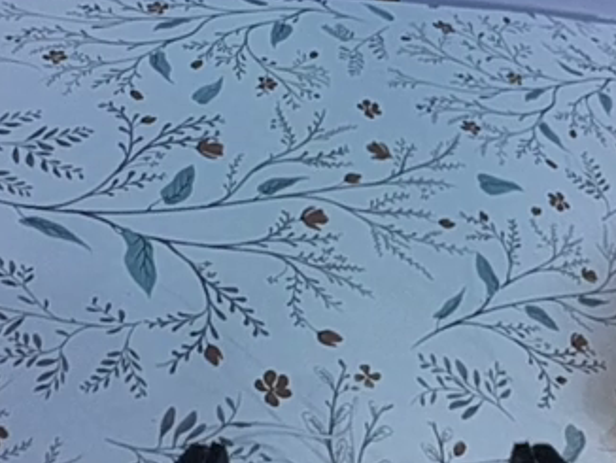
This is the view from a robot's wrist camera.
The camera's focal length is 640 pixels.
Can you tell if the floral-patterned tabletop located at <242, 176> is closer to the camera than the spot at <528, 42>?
Yes
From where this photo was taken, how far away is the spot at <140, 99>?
15 inches
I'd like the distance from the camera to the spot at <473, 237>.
15 inches
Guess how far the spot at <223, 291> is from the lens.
12 inches
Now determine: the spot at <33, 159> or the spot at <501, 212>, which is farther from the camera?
The spot at <501, 212>
